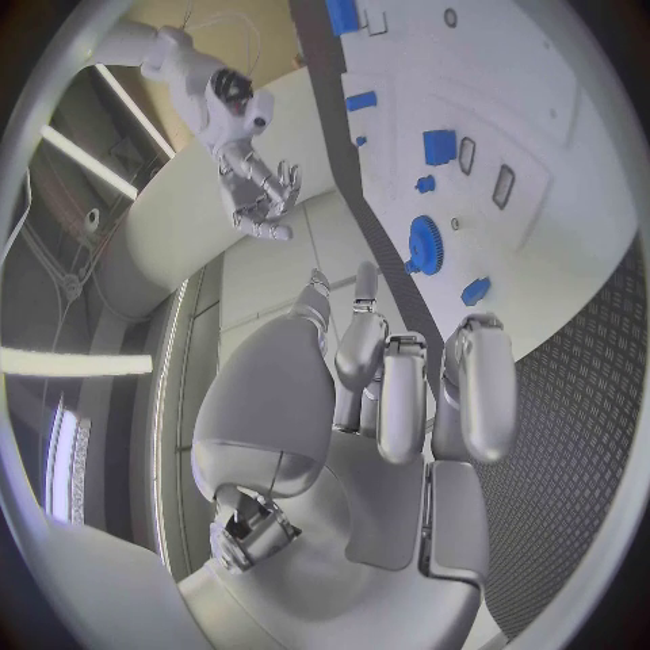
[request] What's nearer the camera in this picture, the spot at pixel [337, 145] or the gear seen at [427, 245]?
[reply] The gear seen at [427, 245].
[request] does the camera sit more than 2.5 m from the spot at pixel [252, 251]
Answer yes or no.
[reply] No.
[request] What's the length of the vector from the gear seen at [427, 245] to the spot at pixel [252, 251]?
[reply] About 152.7 cm.
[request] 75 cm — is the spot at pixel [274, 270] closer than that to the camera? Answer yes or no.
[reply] No.
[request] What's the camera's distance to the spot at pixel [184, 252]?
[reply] About 120.8 cm.
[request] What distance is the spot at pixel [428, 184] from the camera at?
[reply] About 15.1 cm.
